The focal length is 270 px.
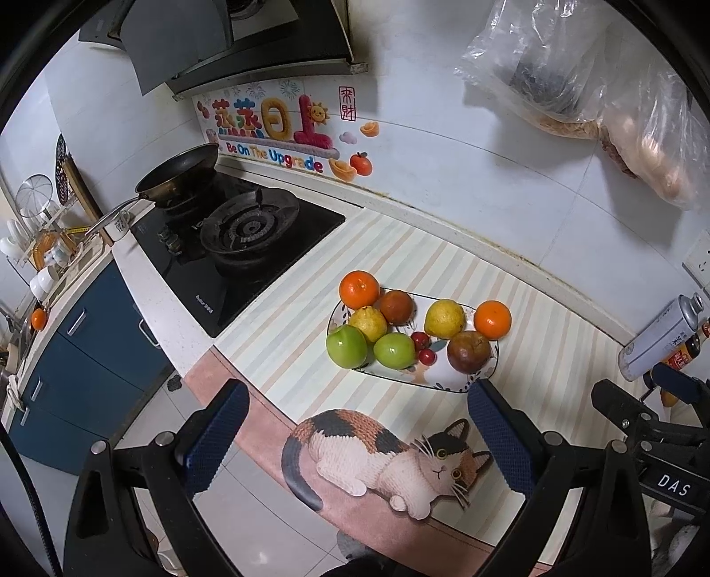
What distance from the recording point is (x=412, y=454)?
334mm

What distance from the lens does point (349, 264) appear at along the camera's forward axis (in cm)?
54.2

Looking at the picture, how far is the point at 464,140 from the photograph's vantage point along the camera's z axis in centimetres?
38.7

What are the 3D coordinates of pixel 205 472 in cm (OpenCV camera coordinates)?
(-5.1, 5.7, 6.8)

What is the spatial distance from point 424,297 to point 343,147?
1.291ft

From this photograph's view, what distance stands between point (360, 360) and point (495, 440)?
0.289 m

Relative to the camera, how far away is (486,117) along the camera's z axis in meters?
0.329

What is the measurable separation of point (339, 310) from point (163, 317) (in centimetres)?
39.4

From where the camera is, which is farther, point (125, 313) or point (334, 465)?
point (125, 313)

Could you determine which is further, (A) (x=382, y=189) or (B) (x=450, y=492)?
(A) (x=382, y=189)

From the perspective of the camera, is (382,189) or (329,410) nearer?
(329,410)

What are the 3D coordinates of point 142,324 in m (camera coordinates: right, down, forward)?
(-0.600, 0.064, 0.585)

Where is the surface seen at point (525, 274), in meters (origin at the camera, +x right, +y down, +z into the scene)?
(0.350, -0.057, 0.487)

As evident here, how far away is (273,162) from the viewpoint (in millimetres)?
746

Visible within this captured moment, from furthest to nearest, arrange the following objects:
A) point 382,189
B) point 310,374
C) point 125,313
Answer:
point 125,313, point 382,189, point 310,374

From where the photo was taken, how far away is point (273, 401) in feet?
1.270

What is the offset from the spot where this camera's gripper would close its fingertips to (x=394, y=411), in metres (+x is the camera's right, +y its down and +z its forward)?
(0.055, 0.125, 0.243)

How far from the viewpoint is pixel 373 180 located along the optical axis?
587 millimetres

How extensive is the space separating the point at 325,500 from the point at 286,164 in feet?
2.684

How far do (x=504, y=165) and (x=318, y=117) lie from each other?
1.393 ft

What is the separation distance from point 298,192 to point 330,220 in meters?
0.181

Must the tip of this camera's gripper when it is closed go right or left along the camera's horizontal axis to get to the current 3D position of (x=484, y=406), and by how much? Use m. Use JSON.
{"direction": "right", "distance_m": 0.051}

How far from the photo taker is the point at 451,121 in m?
0.373

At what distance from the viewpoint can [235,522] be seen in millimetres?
797

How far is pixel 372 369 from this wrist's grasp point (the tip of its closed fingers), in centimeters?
27.3

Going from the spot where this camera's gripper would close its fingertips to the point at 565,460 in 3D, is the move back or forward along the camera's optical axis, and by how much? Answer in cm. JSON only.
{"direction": "back", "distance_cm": 7.8}

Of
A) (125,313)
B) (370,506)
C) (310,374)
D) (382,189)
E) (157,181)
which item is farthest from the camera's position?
(125,313)
